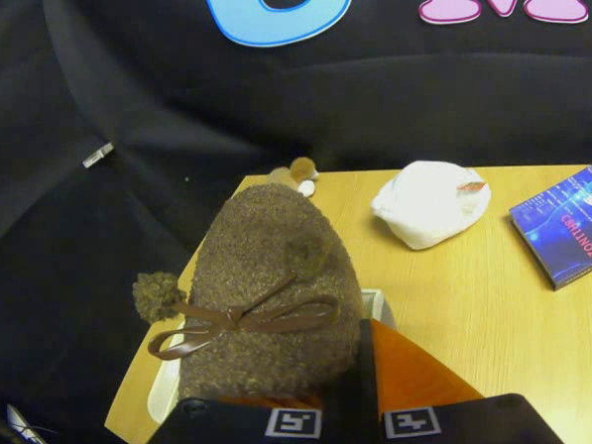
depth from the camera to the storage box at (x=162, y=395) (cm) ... 44.5
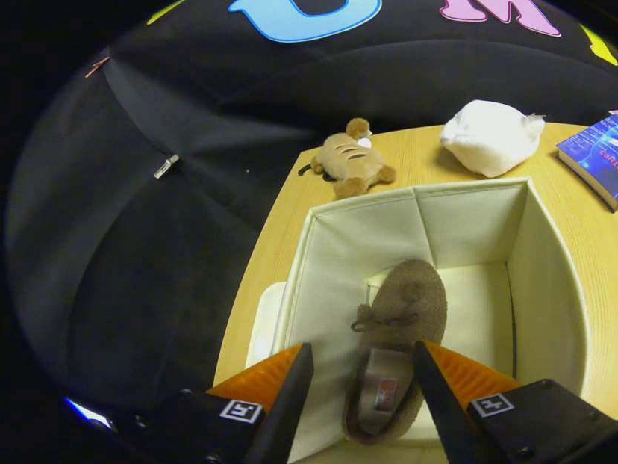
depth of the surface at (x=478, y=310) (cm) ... 21.4
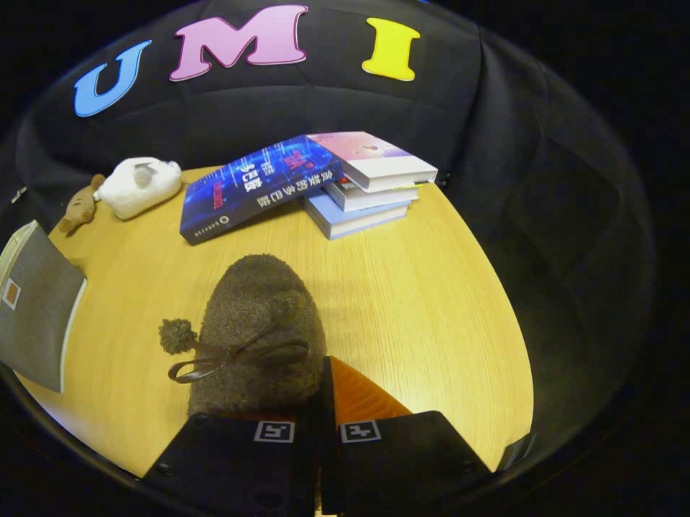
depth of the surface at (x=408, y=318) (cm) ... 27.5
